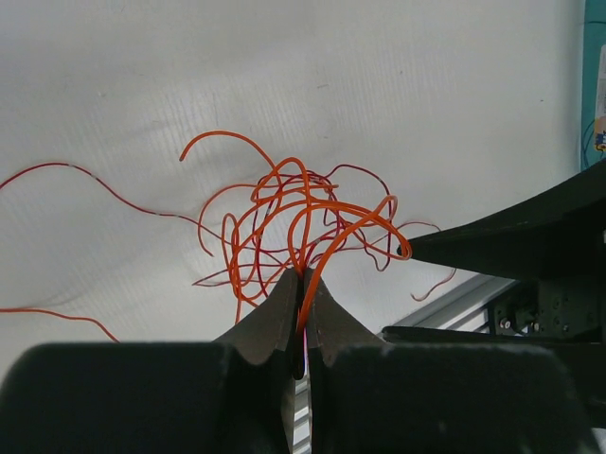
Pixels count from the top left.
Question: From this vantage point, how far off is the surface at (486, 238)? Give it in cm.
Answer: 18.2

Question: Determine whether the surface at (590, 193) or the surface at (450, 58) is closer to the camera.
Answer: surface at (590, 193)

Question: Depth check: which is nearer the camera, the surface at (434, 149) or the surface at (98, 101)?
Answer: surface at (98, 101)

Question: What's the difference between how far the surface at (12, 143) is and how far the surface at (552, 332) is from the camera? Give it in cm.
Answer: 5.3

